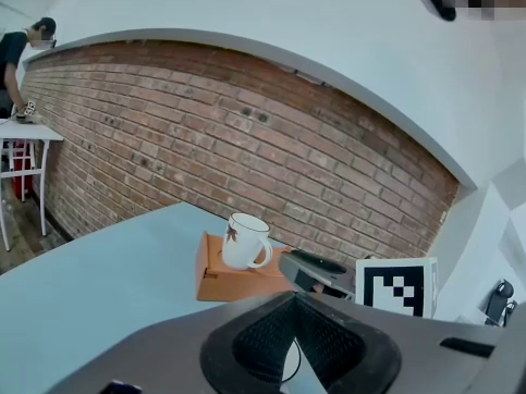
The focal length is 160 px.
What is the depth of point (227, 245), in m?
0.27
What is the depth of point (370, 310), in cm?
8.1
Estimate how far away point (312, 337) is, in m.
0.09
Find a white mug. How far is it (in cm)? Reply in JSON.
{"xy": [247, 233], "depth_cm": 26.0}
